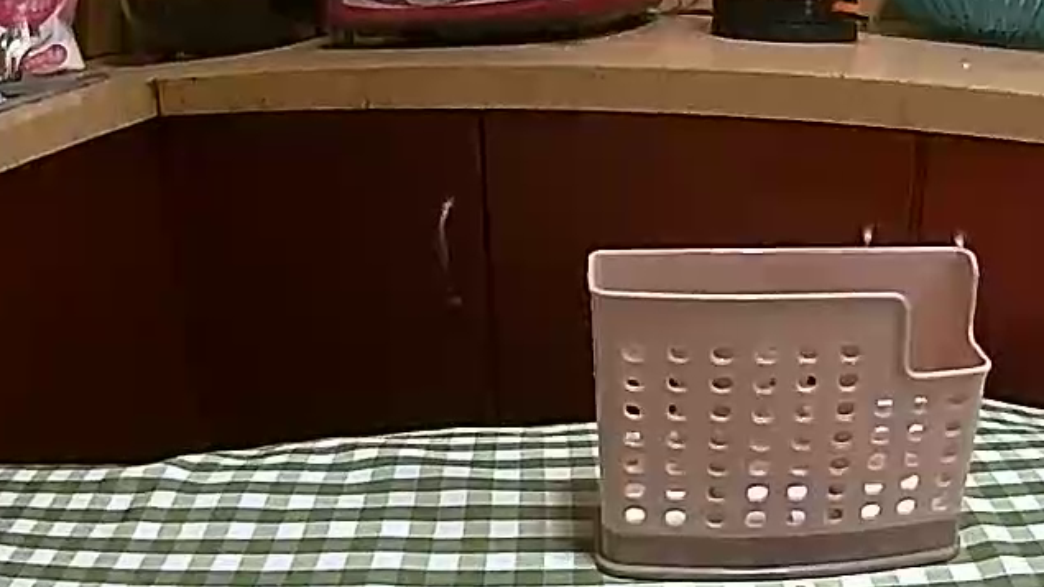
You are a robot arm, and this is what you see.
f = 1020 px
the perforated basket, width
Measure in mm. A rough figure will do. 178 millimeters
